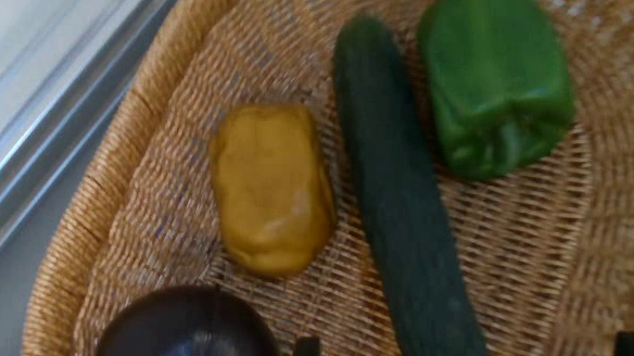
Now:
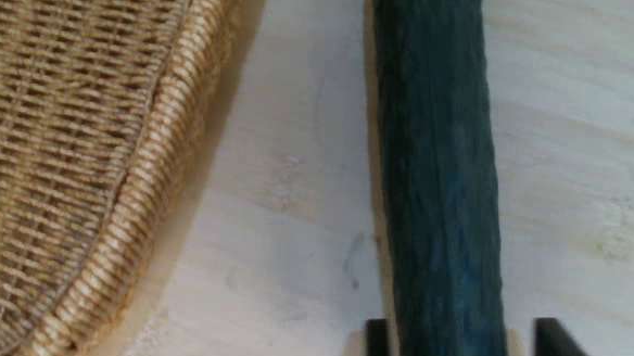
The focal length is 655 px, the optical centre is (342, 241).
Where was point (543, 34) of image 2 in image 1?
out of view
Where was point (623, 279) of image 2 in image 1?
out of view
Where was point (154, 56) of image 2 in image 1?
[564, 273]
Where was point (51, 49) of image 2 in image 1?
[473, 255]
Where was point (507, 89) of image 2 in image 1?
out of view
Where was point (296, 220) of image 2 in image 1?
out of view
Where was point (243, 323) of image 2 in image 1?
out of view
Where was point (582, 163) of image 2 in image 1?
out of view
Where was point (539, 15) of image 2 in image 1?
out of view
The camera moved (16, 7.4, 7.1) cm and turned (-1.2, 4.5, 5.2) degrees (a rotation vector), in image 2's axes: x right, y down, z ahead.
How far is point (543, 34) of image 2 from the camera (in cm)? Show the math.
Same point in image 1: out of view, so can't triangulate
Depth by eye ≈ 25.7 cm
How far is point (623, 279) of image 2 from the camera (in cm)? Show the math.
Same point in image 1: out of view, so can't triangulate
Depth by eye ≈ 22.8 cm
